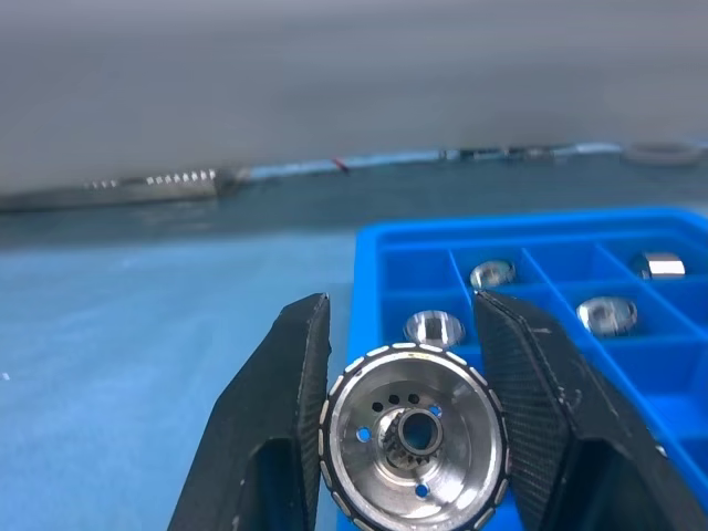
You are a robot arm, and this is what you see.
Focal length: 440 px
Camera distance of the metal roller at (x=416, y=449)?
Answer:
0.087 m
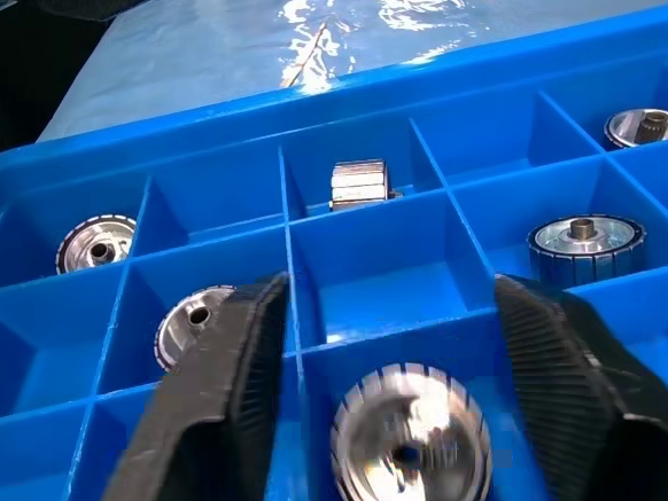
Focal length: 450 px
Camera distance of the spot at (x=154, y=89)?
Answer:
0.348 m
